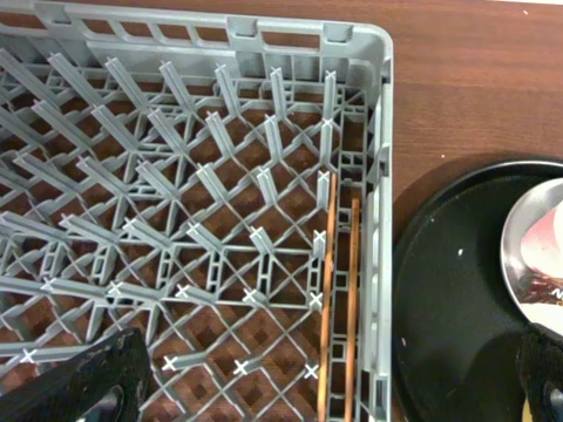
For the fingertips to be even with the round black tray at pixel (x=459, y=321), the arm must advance 9.0 in.
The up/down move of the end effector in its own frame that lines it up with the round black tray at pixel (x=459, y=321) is 7.9 in down.
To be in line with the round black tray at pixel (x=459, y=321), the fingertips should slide 5.0 in right.
